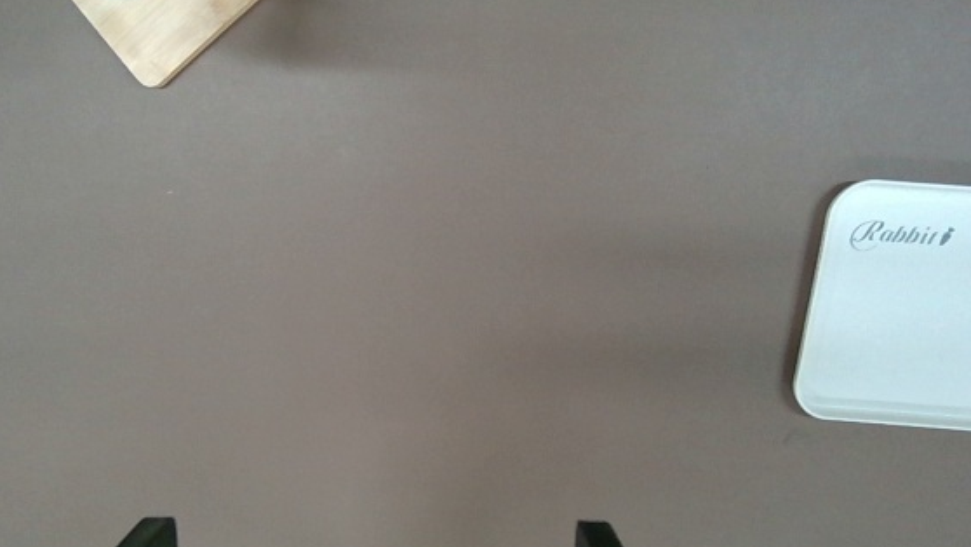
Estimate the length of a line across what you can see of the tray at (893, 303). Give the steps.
True span ≈ 22.5 cm
Edge pixels: (880, 424), (896, 181)
Apparent span = √((896 − 880)² + (424 − 181)²) = 244 px
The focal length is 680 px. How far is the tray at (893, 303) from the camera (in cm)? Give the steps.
Distance = focal length × true span / apparent span = 680 × 22.5 / 244 = 62.7 cm
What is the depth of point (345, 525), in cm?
68.1
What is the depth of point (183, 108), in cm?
60.0
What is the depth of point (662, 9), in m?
0.565
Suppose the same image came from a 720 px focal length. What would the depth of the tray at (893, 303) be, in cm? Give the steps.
Distance = focal length × true span / apparent span = 720 × 22.5 / 244 = 66.4 cm
